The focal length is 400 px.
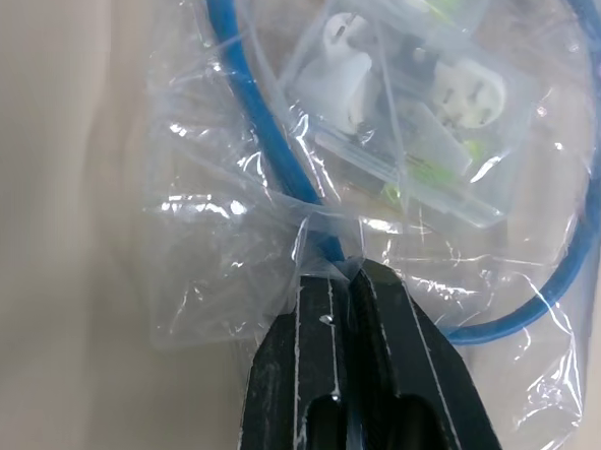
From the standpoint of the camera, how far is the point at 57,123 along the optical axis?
9.0 cm

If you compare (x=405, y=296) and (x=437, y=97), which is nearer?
(x=405, y=296)

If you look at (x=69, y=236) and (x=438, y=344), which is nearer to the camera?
(x=438, y=344)

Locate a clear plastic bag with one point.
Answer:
(384,159)

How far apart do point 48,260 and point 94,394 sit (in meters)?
0.030

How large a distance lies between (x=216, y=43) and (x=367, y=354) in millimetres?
71

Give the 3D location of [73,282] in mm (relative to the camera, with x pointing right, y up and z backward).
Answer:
(-50, -13, -87)

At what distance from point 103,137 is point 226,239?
3.9 centimetres

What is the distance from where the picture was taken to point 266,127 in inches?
3.37

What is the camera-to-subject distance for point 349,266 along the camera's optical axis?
0.082m

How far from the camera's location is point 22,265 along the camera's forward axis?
8.4 cm

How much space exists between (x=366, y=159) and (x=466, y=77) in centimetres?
4.7

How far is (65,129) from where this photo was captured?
91 millimetres

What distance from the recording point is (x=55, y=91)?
0.091 meters

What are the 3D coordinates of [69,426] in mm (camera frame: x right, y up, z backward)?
(-48, -42, -81)

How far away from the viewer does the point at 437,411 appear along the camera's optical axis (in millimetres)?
55

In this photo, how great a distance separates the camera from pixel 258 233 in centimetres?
8.9
